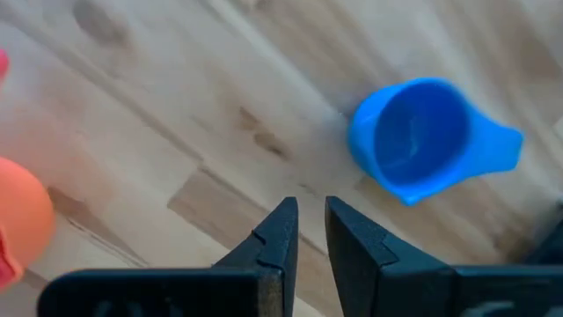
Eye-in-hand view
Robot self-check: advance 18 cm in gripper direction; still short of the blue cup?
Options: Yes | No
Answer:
No
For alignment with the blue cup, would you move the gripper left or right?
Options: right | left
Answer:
right
